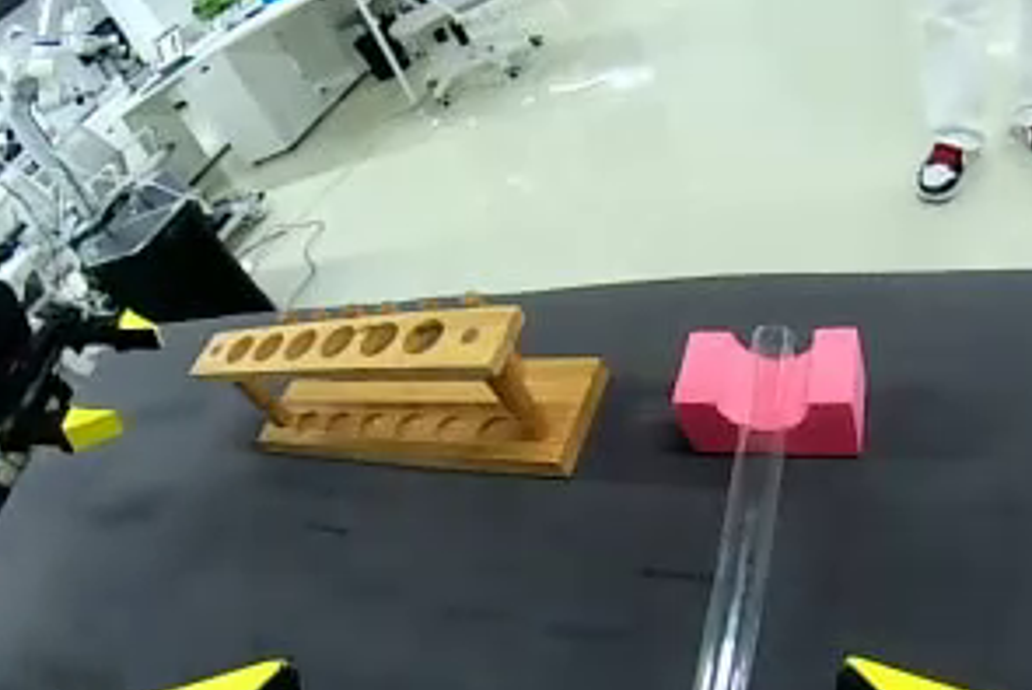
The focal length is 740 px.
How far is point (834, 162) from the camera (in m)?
1.745
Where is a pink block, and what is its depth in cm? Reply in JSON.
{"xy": [823, 383], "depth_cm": 29.5}
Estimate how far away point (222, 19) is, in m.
3.465
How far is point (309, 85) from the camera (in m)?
3.576
